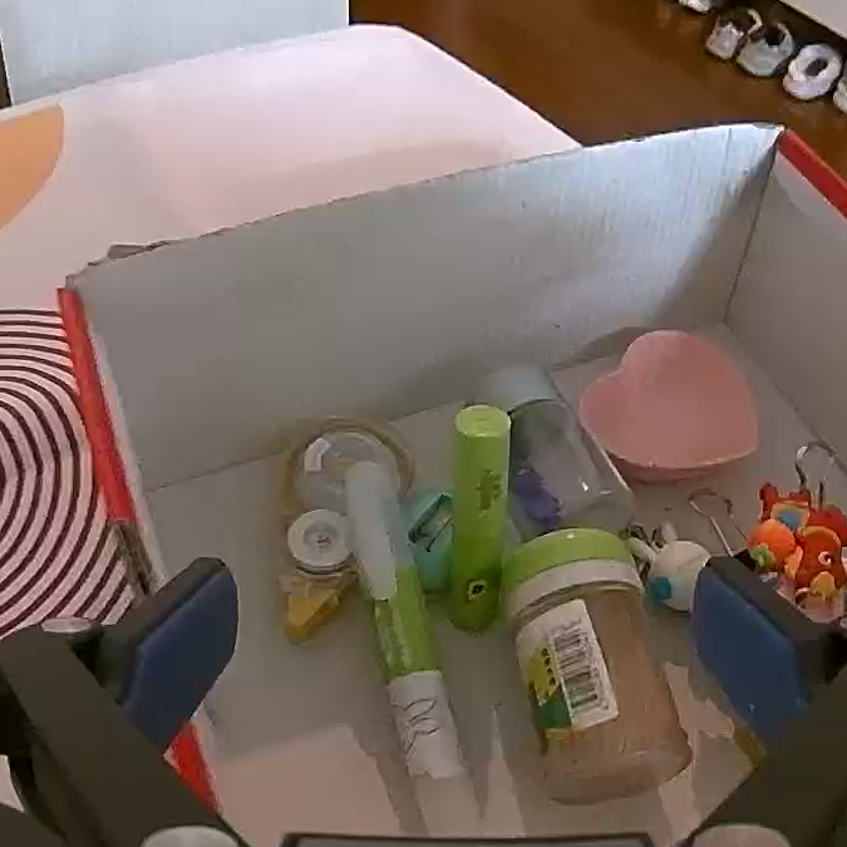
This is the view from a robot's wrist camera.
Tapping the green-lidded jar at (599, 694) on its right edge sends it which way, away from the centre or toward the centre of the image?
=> toward the centre
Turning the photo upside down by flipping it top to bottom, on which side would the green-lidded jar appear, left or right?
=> right
